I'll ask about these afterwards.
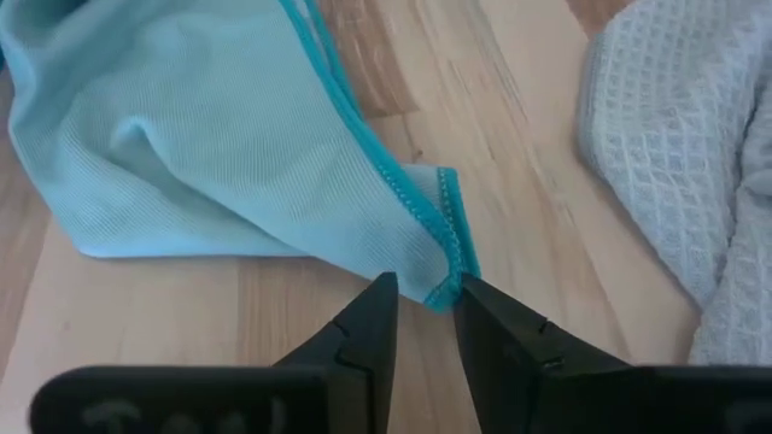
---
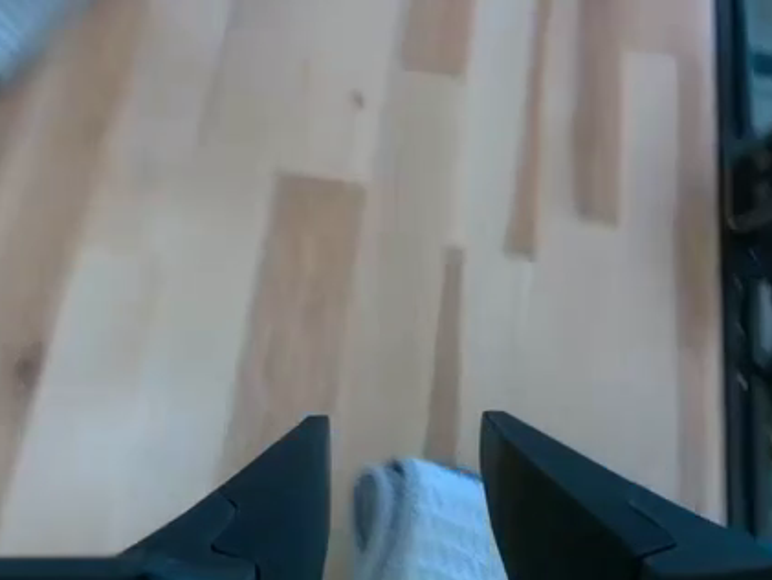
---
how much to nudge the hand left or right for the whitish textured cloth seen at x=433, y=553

1.5 cm to the right

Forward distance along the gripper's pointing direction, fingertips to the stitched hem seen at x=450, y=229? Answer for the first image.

approximately 1.5 cm

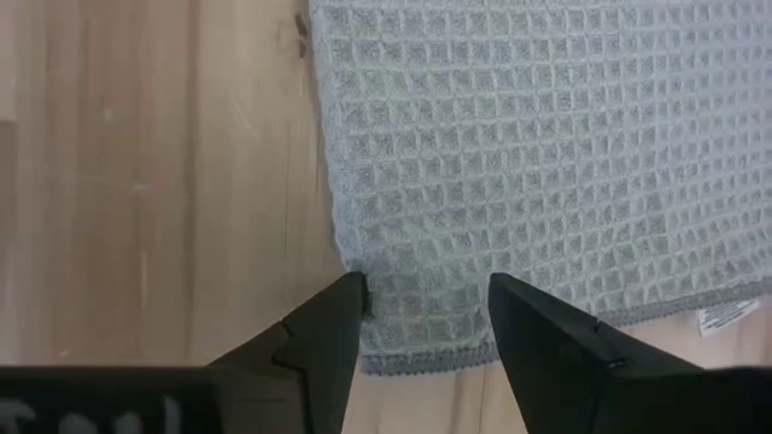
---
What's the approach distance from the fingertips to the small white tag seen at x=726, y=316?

approximately 3.0 cm

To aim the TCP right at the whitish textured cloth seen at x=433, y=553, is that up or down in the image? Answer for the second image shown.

down

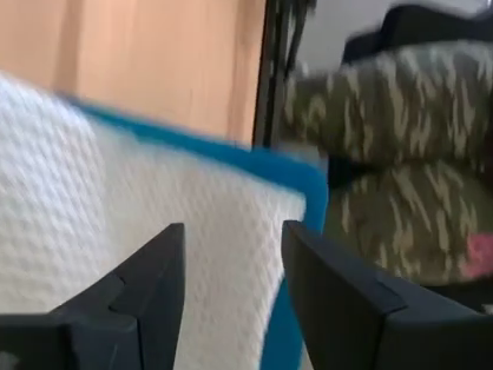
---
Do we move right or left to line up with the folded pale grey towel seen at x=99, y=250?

left

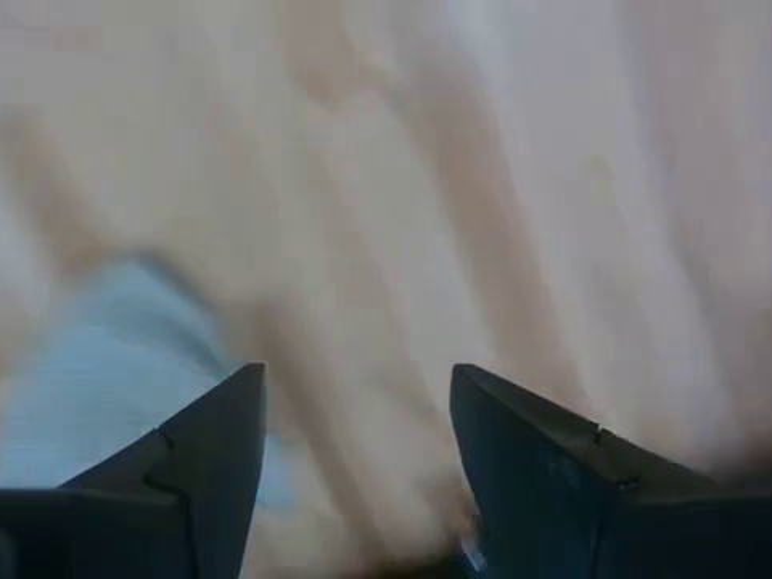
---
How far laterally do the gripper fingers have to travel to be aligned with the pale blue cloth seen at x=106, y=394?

13.8 cm to the left

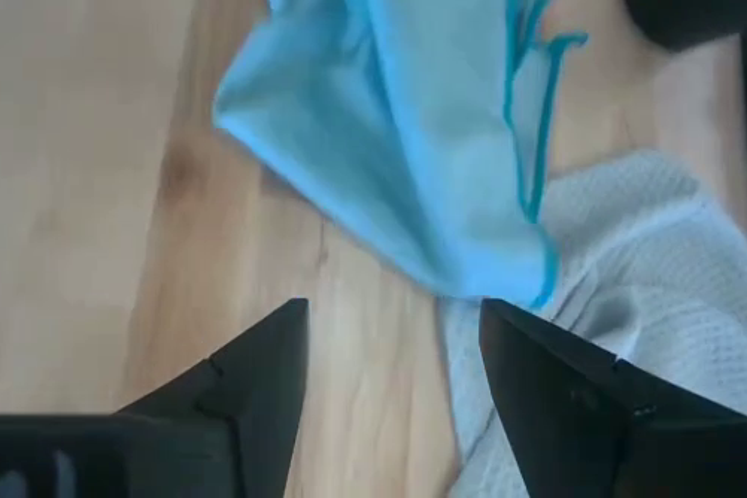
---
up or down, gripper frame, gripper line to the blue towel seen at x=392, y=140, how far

1.3 cm up

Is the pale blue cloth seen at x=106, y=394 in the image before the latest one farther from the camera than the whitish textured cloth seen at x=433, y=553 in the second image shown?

yes

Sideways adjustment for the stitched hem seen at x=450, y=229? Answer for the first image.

0.9 cm to the right

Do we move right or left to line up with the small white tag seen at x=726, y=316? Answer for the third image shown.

right

